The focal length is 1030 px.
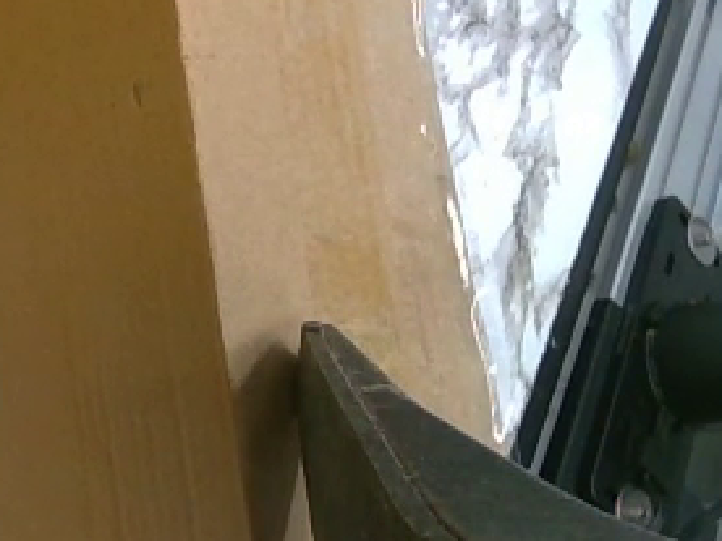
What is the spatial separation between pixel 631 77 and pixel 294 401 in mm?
527

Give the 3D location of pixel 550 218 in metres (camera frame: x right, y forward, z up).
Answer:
(0.094, 0.544, 0.027)

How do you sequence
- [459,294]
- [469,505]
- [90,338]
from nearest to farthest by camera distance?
1. [469,505]
2. [90,338]
3. [459,294]

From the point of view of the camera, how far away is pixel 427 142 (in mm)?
186

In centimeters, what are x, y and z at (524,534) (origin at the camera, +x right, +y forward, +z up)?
(1.2, 7.8, -1.9)

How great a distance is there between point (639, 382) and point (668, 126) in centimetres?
18.0

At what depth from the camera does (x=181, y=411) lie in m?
0.148

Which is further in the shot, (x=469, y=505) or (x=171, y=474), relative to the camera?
(x=171, y=474)

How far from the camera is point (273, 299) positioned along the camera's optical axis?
0.150 metres

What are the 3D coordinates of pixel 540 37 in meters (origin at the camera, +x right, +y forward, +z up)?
(0.094, 0.567, 0.125)

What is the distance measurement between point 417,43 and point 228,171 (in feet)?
0.186

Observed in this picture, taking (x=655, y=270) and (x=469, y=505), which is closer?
(x=469, y=505)

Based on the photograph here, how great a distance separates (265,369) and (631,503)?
42.0 centimetres

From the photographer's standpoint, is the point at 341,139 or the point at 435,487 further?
the point at 341,139

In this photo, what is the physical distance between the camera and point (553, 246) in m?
0.541

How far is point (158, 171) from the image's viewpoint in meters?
0.150

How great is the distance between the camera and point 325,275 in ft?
0.524

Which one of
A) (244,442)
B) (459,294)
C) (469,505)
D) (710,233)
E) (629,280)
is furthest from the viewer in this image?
(710,233)

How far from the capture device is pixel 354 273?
0.542 ft

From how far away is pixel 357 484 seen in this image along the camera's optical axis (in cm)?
9.9

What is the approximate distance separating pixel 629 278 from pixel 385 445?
1.674ft

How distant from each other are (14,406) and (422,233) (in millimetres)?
79

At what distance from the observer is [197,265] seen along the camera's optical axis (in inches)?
5.72
